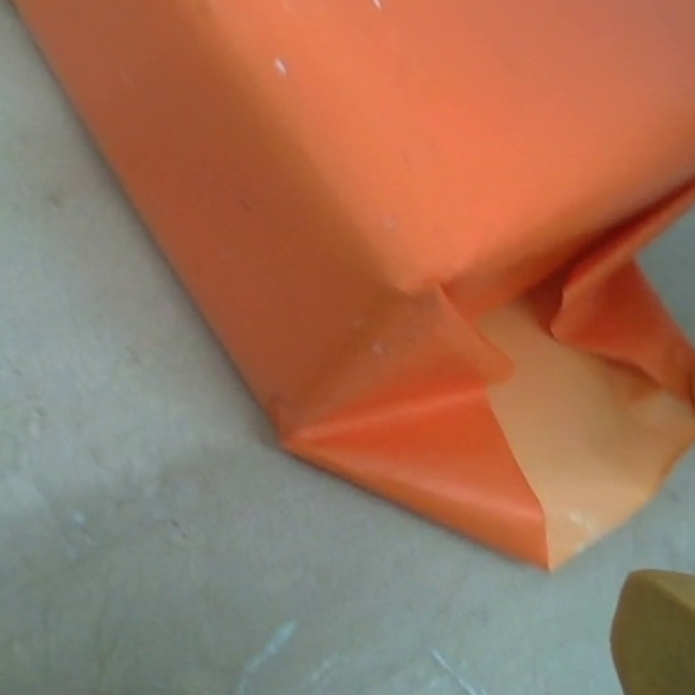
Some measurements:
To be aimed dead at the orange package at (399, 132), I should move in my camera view up.
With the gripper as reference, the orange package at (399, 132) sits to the right.
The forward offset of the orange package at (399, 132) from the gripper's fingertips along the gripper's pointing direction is 6.5 centimeters.
